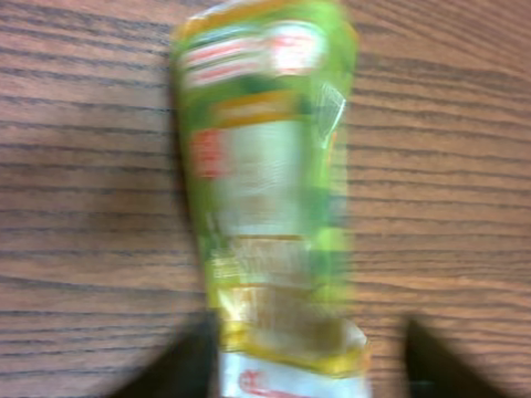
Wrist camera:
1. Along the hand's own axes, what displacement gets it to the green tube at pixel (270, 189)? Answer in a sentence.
For the jaws to reach the green tube at pixel (270, 189), they need to travel 1.1 cm to the left, 2.9 cm up and 2.6 cm forward.
